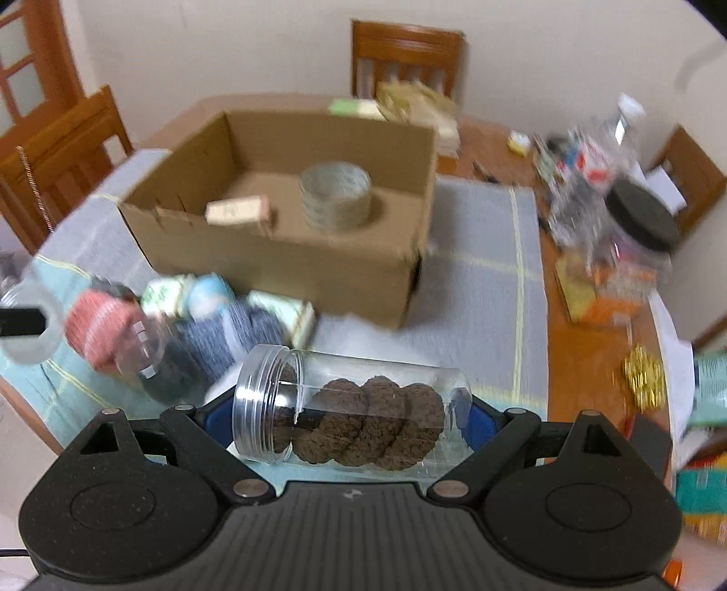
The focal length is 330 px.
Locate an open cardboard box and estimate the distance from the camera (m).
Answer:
(291, 268), 0.268 m

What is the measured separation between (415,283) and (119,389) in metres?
0.298

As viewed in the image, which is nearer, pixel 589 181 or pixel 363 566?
pixel 363 566

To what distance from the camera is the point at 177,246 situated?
290 mm

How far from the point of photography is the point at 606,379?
28.0 cm

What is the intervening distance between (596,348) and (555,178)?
0.259 metres

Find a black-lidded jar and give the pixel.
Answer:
(645, 223)

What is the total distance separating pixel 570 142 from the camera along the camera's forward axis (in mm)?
364

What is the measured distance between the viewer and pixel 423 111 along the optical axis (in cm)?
45.0

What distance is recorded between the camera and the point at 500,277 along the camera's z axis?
1.149 feet

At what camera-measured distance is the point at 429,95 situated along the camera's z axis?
46.1 cm

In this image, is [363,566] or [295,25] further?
[295,25]

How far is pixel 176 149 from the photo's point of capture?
32.5cm

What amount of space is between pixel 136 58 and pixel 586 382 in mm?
2079

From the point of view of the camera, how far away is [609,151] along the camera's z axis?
267mm

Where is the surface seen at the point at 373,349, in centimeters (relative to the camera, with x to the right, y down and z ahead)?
(1.8, 3.2, 28.8)

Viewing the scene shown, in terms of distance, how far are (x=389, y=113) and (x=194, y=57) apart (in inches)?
49.68

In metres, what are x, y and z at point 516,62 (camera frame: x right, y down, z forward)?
(0.570, -0.863, 0.827)

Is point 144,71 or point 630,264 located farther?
point 144,71

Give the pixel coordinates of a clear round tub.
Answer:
(335, 196)

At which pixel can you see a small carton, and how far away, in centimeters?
(239, 210), 37.6 centimeters
